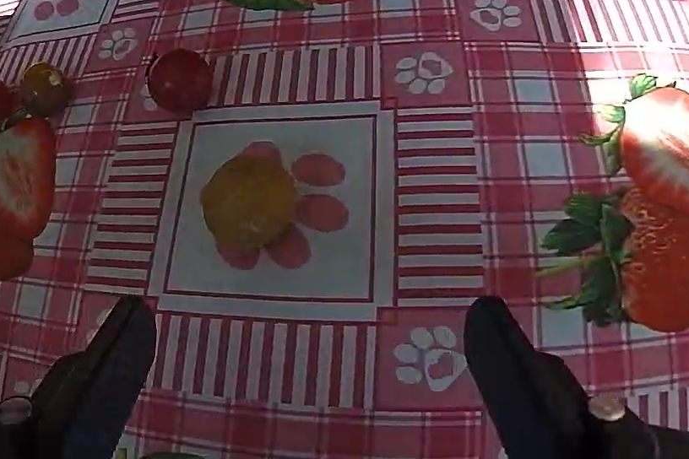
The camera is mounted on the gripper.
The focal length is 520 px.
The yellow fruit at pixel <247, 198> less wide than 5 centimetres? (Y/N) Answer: Y
